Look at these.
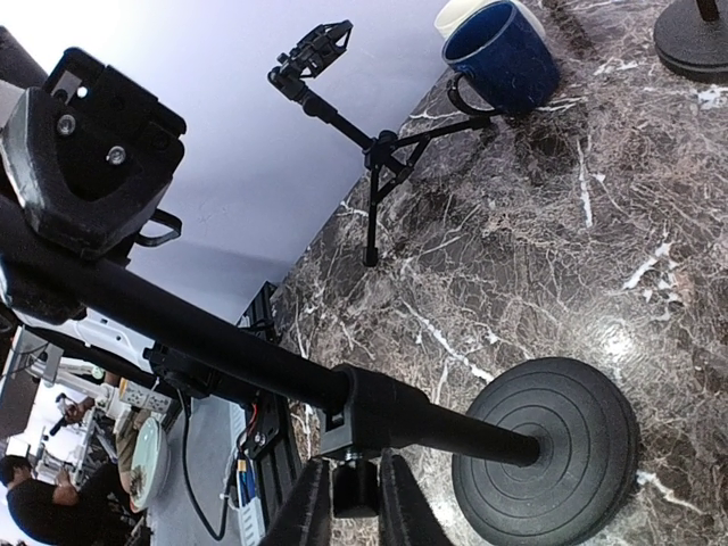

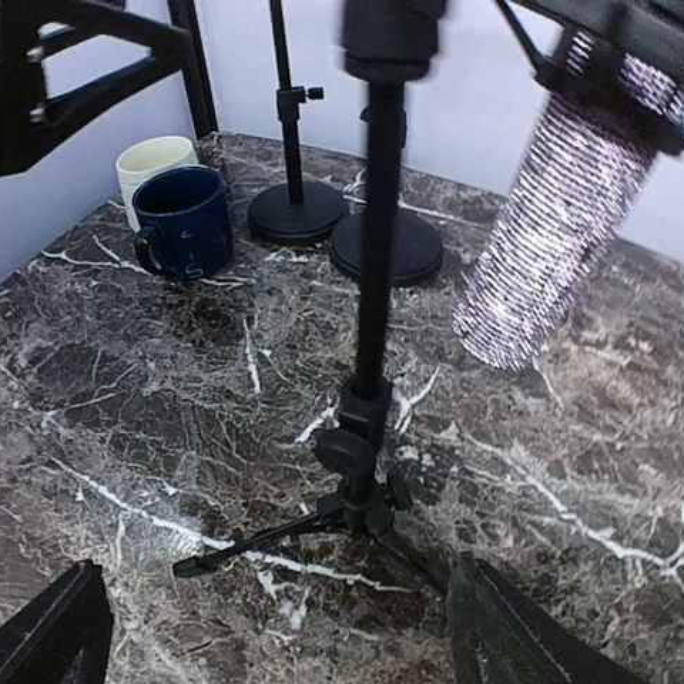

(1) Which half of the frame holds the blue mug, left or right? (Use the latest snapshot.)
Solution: Left
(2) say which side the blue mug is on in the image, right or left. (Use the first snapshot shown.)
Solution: Right
